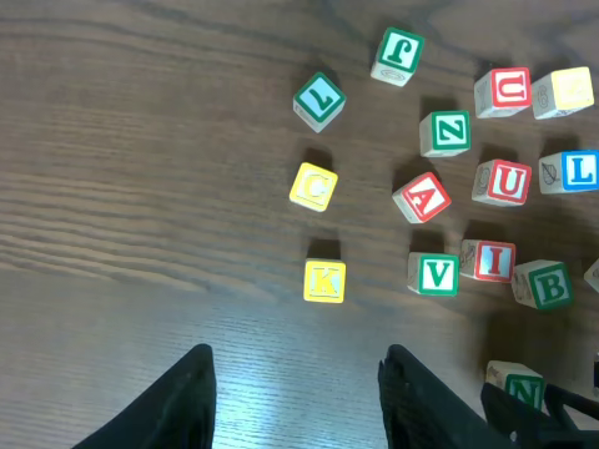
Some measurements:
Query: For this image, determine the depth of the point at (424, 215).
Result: 30.9 cm
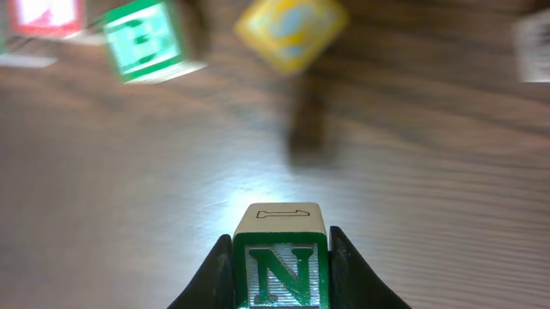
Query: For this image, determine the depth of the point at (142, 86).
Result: 15.6 cm
